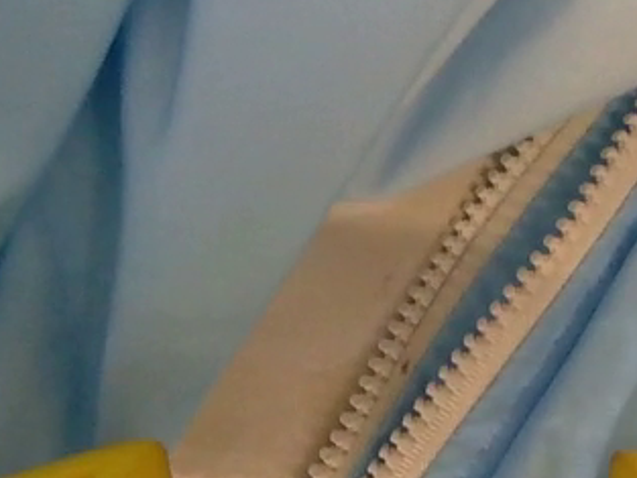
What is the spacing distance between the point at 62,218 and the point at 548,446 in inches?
2.61

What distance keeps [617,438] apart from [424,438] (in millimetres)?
26

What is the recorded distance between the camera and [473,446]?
0.109 metres

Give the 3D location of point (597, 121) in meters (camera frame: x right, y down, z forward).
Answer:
(0.038, -0.016, 0.105)

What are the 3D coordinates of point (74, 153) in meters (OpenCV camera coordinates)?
(-0.029, -0.010, 0.098)

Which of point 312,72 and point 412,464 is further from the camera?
point 412,464

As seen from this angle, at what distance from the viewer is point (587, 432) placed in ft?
0.328

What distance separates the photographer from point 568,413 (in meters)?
0.100

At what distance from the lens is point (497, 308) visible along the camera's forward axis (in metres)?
0.108

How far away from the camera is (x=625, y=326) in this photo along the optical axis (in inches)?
3.97

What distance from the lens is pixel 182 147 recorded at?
0.298 feet

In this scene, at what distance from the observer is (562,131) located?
106 mm

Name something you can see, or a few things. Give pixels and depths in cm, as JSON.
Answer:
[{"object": "zipper", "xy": [442, 306], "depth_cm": 11.0}]

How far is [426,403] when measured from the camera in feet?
0.362

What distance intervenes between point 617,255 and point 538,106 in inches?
0.95
